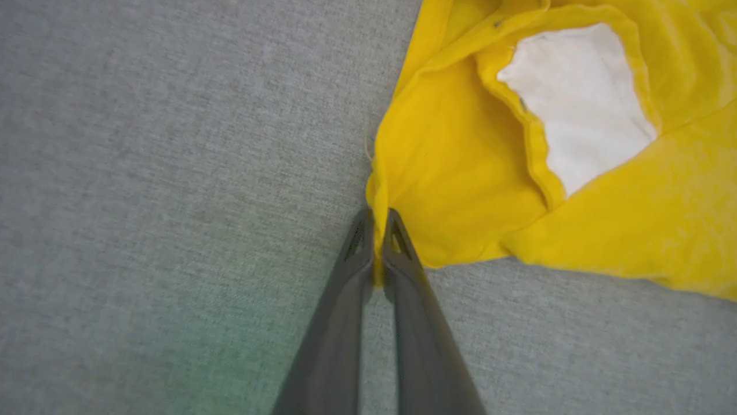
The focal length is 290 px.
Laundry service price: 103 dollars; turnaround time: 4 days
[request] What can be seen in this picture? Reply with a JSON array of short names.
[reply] ["yellow cloth item with a white patch", "dark gripper jaws", "grey surface"]
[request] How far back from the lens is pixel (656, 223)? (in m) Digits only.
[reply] 0.098
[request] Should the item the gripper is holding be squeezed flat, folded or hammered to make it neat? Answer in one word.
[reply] Folded
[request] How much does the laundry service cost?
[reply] 103 dollars
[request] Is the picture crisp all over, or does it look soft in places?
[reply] It looks soft in places, with the gripper's jaws noticeably blurry.
